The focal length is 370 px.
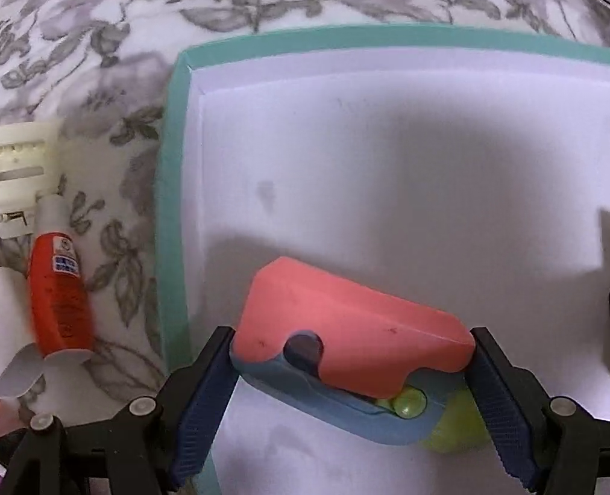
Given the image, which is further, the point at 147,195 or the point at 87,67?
the point at 87,67

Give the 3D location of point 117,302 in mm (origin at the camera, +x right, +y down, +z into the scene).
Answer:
(-78, 23, 139)

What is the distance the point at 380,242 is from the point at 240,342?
68 millimetres

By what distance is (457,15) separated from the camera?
0.602 ft

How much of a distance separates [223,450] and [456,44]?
205 millimetres

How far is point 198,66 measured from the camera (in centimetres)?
14.6

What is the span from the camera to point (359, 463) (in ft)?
0.385

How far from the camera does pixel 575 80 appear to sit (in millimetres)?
167

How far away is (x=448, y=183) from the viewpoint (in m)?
0.147

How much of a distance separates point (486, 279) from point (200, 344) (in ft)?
0.371

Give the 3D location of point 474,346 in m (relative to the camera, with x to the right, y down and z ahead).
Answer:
(0.048, 0.029, 0.097)

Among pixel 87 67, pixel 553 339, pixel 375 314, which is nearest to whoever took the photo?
pixel 375 314

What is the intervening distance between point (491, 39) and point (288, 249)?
0.472 feet

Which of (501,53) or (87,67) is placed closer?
(501,53)

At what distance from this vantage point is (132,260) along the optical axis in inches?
5.68

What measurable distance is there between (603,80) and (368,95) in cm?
17.1

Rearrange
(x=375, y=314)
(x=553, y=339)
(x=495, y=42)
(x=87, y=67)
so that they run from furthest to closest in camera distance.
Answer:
1. (x=87, y=67)
2. (x=495, y=42)
3. (x=553, y=339)
4. (x=375, y=314)

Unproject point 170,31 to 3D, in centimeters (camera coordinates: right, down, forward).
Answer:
(-8.3, -12.4, 18.0)

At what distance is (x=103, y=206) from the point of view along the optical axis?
15.2cm

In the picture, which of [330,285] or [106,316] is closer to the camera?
[330,285]

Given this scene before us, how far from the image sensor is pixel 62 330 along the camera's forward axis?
11.4 cm

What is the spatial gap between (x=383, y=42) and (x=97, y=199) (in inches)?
5.90

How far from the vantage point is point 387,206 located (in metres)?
0.145
